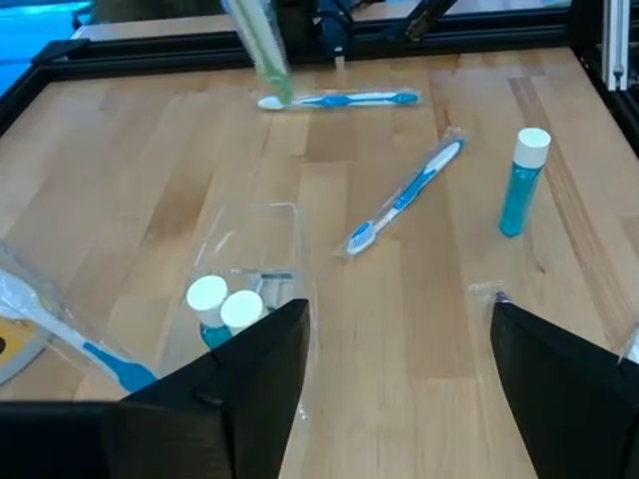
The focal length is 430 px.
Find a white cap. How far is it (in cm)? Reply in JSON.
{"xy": [534, 139], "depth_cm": 30.5}
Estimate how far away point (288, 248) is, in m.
0.38
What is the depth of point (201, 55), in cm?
58.5
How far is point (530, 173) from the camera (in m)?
0.32
